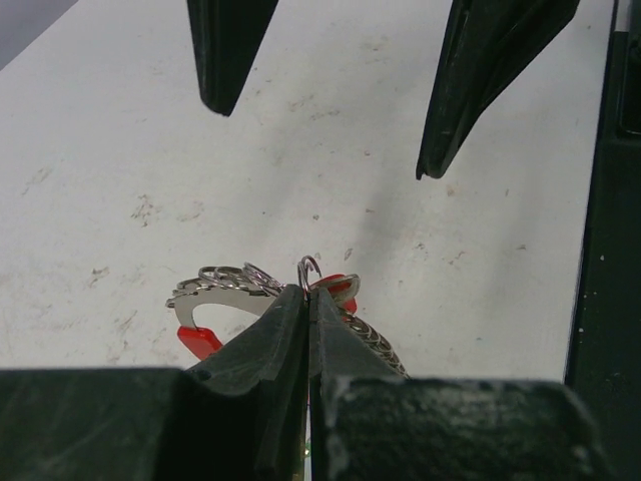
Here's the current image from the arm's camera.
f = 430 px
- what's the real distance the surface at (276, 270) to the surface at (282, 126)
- 6.2 in
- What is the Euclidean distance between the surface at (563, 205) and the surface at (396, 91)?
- 7.4 in
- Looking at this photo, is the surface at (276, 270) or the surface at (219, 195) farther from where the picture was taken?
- The surface at (219, 195)
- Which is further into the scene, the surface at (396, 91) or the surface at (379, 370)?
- The surface at (396, 91)
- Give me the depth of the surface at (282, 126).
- 16.5 in
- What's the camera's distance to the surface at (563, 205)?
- 12.7 in
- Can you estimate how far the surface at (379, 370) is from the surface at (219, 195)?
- 12.9 in
